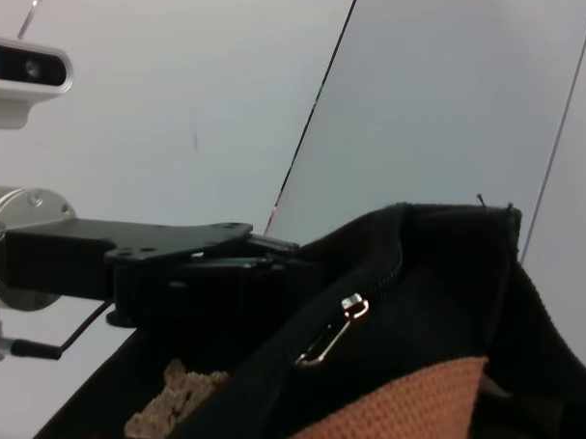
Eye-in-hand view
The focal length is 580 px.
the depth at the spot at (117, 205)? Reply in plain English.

Somewhere near 71.7 centimetres.

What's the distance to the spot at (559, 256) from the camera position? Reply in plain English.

It's roughly 56.9 centimetres from the lens.

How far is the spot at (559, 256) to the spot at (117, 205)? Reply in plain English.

49.8 centimetres or so.

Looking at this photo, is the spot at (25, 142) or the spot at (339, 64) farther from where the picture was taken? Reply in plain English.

That's the spot at (339, 64).

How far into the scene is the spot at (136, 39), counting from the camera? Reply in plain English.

The camera is 70.6 centimetres from the spot at (136, 39).

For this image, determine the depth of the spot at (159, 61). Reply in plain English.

Estimated at 71.8 centimetres.

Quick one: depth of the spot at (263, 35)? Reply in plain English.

Around 75.8 centimetres.

